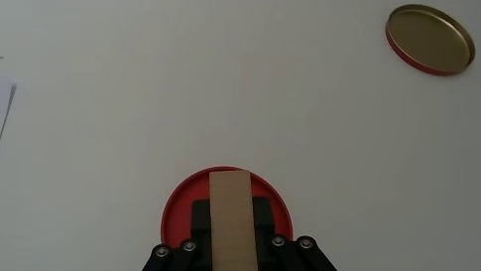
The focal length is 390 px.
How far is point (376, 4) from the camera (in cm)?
30.6
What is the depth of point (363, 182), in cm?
23.2
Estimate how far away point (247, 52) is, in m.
0.264
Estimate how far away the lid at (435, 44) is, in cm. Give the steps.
Physical size ≈ 6.9 cm
Opposite edges: (390, 14), (468, 66)
Apparent size = sqrt((468 - 390)^2 + (66 - 14)^2) = 94 px
Depth = focal length * physical size / apparent size = 390 * 6.9 / 94 = 28.6 cm
